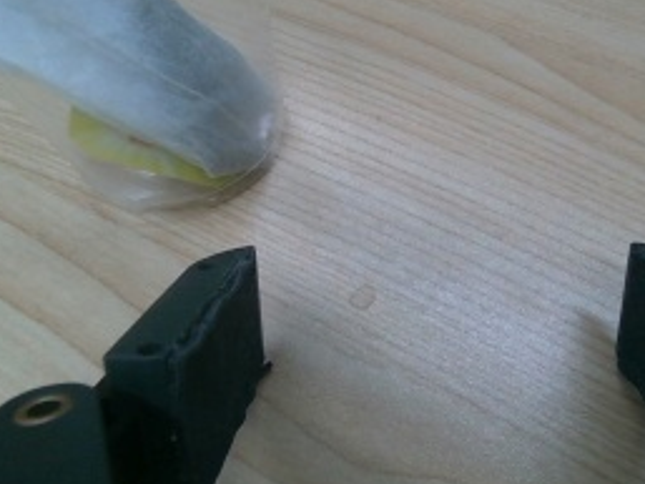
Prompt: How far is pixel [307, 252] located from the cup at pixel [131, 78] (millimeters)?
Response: about 47 millimeters

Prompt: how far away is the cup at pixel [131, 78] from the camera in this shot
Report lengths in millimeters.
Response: about 103 millimeters

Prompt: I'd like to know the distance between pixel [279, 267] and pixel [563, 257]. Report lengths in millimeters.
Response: about 61 millimeters

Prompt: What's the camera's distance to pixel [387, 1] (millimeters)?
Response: about 159 millimeters

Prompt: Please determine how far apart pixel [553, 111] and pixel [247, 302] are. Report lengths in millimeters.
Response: about 94 millimeters

